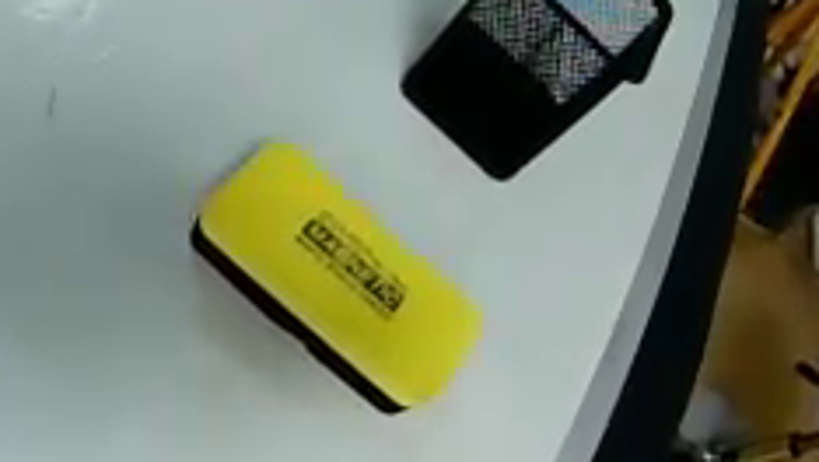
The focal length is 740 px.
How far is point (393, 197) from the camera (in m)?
0.324
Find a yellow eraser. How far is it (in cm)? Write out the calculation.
Position in the image: (299, 246)
Edge pixels: (226, 181), (450, 377)
Apparent size = √((450 − 226)² + (377 − 181)²) = 298 px
Real size ≈ 11.0 cm
Depth = focal length × real size / apparent size = 740 × 11.0 / 298 = 27.3 cm
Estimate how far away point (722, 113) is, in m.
0.463
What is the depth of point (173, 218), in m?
0.281
